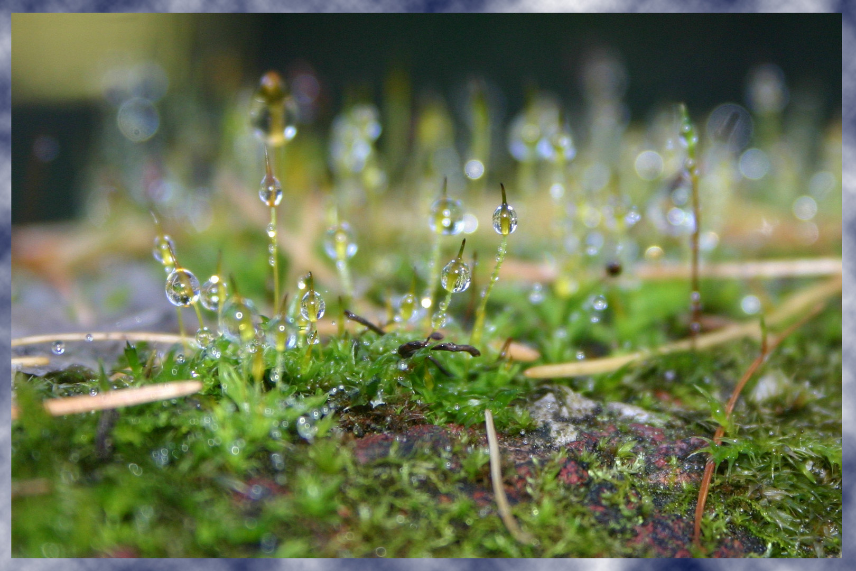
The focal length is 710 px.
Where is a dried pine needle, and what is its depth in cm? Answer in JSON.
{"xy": [701, 339], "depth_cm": 4.6}
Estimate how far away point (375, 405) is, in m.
0.04
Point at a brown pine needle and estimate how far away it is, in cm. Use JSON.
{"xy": [682, 270], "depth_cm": 5.5}
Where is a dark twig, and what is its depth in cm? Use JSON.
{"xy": [730, 408], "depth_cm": 3.9}
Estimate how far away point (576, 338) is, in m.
0.05
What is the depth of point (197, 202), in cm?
6.7
